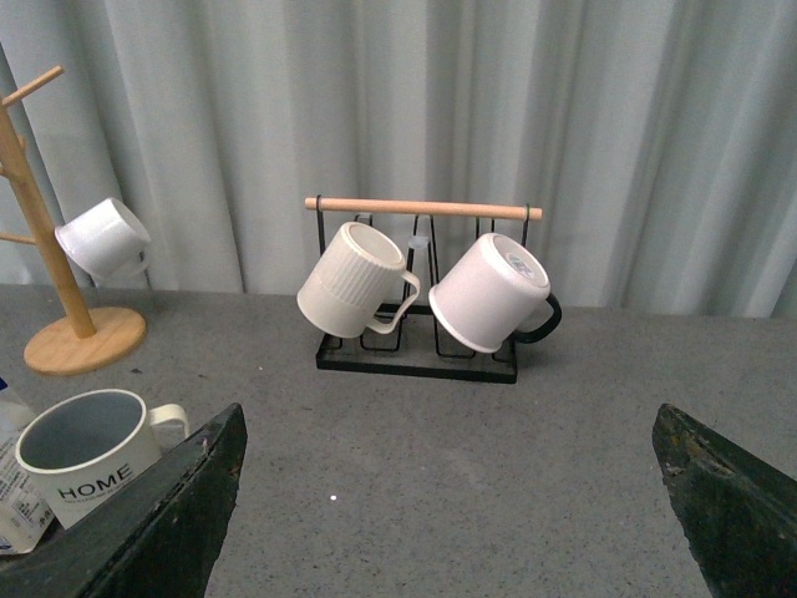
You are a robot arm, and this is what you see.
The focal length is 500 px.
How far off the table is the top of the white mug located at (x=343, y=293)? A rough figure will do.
Roughly 6 in.
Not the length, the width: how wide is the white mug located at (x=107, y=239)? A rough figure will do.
Roughly 3 in.
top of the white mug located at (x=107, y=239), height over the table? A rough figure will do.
Roughly 6 in.
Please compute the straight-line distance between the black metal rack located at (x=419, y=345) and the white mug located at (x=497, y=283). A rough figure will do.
Roughly 7 in.
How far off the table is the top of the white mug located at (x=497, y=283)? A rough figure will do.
Roughly 6 in.
